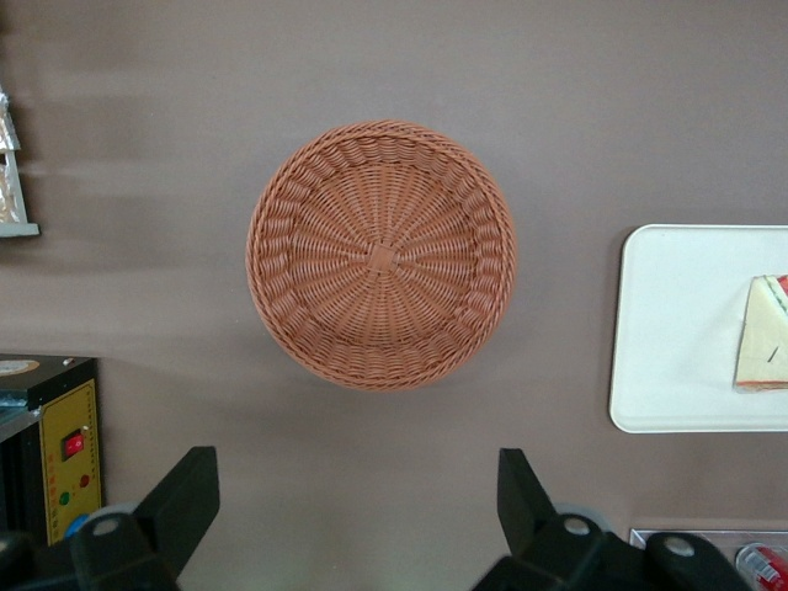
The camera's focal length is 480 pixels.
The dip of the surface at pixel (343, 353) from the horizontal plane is 50°.
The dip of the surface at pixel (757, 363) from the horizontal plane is 84°.
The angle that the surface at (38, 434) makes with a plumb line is 0°.
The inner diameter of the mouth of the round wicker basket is 27 cm.
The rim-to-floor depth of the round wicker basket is 5 cm.
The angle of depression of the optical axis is 82°.
